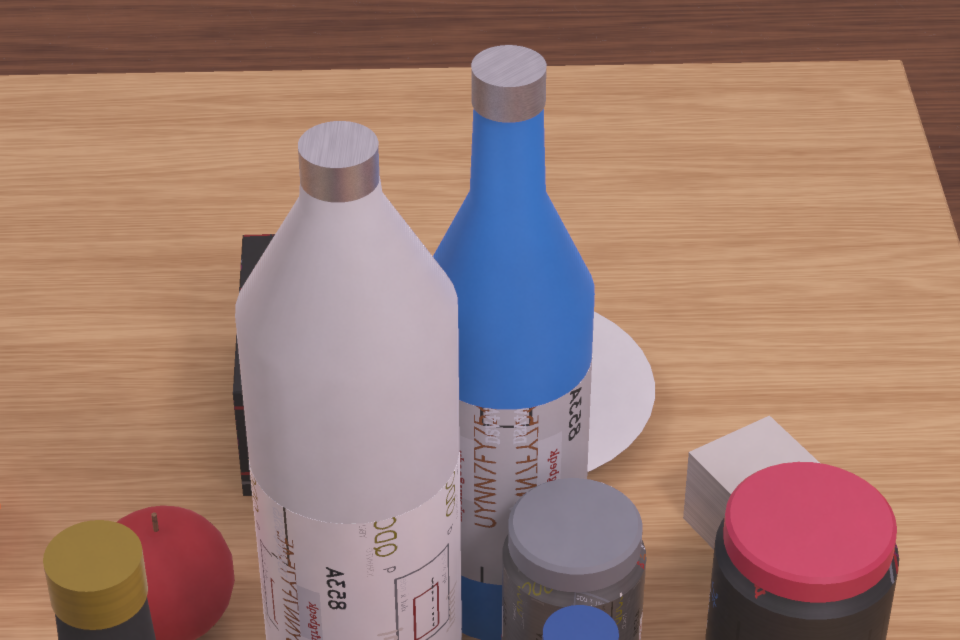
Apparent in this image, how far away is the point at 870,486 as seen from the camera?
0.929 metres

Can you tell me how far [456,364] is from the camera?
86.8 centimetres

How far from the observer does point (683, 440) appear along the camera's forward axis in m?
1.137

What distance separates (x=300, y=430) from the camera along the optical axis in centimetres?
84.6

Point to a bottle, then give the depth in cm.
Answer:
(513, 325), 90.8 cm

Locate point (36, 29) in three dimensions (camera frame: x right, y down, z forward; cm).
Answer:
(-54.4, -35.6, 266.5)

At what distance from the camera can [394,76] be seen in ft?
4.581

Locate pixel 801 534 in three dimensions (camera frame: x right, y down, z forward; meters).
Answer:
(0.134, 0.090, 0.907)

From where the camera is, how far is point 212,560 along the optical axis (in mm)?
1002

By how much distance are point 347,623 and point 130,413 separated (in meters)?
0.284

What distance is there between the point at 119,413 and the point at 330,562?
0.976 ft

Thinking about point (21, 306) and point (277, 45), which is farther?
point (277, 45)

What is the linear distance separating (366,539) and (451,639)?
0.323 ft

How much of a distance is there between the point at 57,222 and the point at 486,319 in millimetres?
452

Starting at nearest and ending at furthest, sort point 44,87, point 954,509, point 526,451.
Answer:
point 526,451
point 954,509
point 44,87

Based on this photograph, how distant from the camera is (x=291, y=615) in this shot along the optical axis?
3.033ft

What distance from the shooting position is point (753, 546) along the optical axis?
90.2cm

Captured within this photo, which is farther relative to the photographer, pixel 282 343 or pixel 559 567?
pixel 559 567
